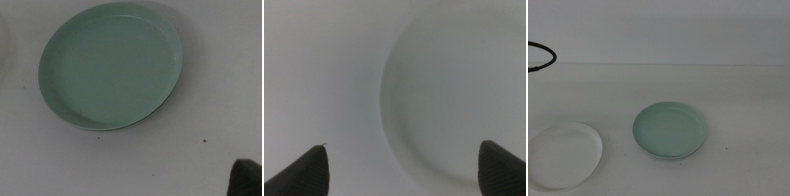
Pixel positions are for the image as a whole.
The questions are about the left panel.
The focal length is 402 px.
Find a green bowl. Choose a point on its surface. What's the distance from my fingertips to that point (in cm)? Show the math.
Where the fingertips would meet: at (105, 190), depth: about 11.9 cm
Green bowl: at (111, 65), depth: about 52.5 cm
Forward = object depth - fingertip depth = 52.5 - 11.9 = 40.6 cm
Right of the fingertips: about 3.1 cm
Down from the fingertips: about -5.4 cm
Distance = sqrt(forward^2 + right^2 + down^2) = sqrt(40.6^2 + 3.1^2 + (-5.4)^2) = 41.1 cm
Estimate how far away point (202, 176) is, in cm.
43.8
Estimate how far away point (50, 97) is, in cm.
51.8
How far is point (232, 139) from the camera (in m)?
0.447
